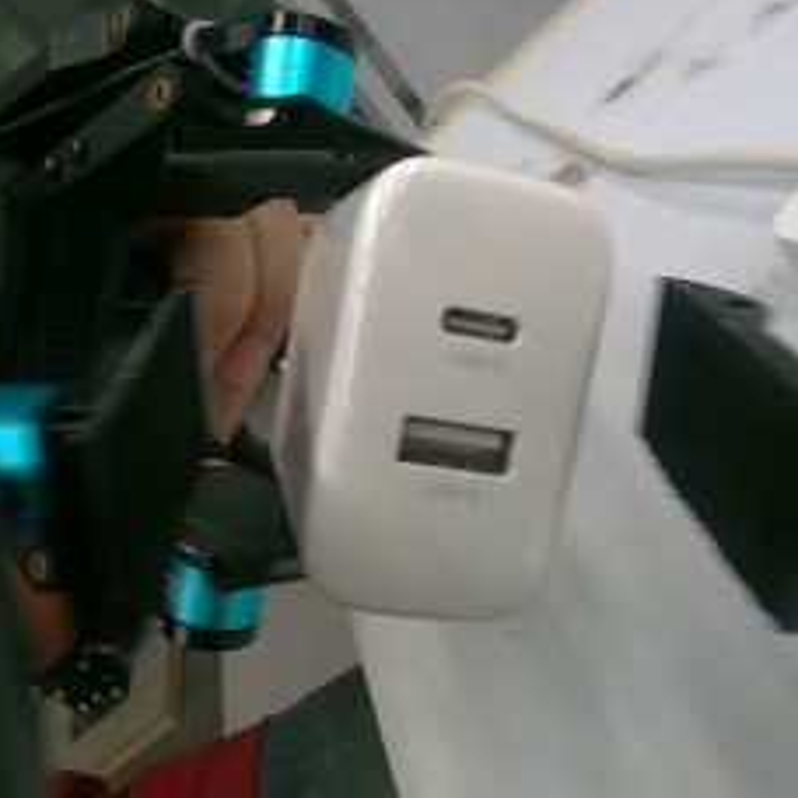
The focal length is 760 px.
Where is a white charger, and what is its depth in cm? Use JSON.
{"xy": [456, 257], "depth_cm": 10.2}
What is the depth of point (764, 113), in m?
0.28
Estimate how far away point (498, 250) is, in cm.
10.3
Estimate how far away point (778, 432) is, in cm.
8.4
